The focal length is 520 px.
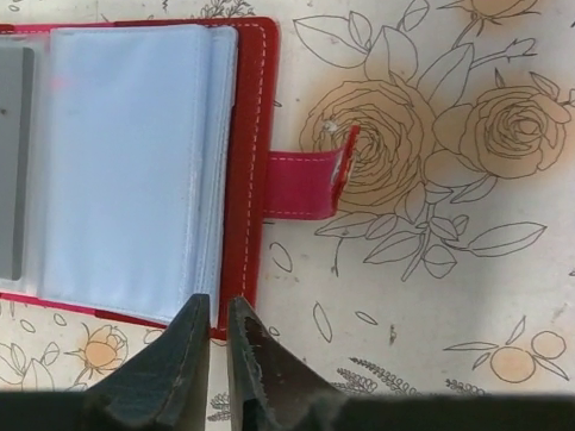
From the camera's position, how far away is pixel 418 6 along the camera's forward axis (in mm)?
160

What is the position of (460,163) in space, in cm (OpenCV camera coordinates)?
(4.9, -1.5, 15.8)

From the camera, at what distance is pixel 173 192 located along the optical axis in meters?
0.16

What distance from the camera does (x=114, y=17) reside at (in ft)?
0.59

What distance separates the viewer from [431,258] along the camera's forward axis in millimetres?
160

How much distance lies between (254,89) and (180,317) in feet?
0.26

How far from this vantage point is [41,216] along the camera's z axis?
0.575 ft

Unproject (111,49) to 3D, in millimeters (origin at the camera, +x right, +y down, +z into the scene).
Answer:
(-58, -55, 167)

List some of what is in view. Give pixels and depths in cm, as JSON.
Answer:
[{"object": "card holder", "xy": [257, 97], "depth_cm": 16.5}, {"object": "table", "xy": [486, 253], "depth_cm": 15.7}]

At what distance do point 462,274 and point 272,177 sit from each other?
0.06 metres

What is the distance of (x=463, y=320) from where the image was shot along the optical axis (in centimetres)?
15.8

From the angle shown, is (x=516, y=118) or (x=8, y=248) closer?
(x=516, y=118)

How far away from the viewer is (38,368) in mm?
187

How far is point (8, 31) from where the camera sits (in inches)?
7.24

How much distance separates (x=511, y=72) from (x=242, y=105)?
78 mm

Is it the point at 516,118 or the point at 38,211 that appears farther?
the point at 38,211

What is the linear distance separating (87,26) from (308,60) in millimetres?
80
